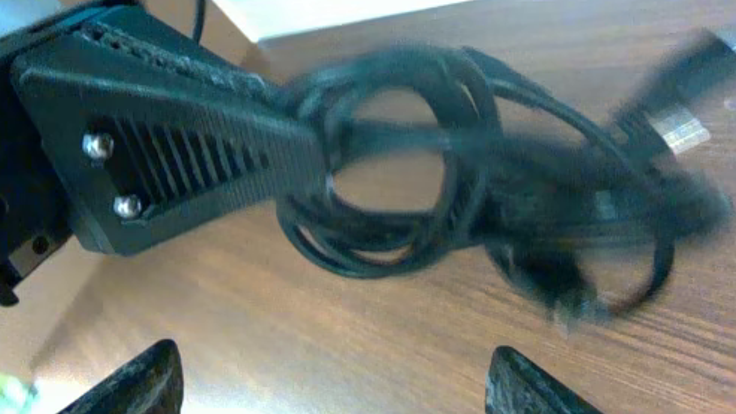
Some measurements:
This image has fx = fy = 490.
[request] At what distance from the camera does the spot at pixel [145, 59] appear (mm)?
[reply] 129 mm.
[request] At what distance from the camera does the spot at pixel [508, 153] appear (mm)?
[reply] 127 mm.
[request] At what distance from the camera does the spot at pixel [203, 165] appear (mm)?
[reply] 135 mm.
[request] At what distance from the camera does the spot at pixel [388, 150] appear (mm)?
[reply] 124 mm.
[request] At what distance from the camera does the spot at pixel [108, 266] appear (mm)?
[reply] 894 mm.
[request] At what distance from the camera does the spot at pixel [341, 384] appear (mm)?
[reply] 473 mm.
